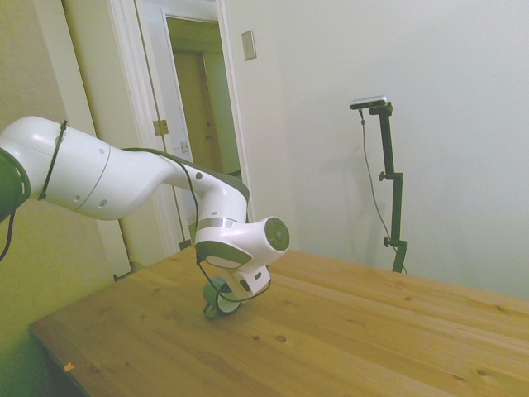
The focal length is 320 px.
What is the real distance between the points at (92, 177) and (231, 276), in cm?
42.9
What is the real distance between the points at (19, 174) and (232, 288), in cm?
52.4
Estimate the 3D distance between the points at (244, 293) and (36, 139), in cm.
52.3
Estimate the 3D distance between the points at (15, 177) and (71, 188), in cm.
6.8
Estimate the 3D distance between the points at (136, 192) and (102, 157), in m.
0.066
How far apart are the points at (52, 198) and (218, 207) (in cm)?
27.4
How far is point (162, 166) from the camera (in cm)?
53.4
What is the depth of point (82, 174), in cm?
41.9
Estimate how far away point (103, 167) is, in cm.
43.6
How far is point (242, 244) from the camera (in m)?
0.600
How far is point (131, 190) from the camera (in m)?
0.466
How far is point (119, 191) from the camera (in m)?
0.452
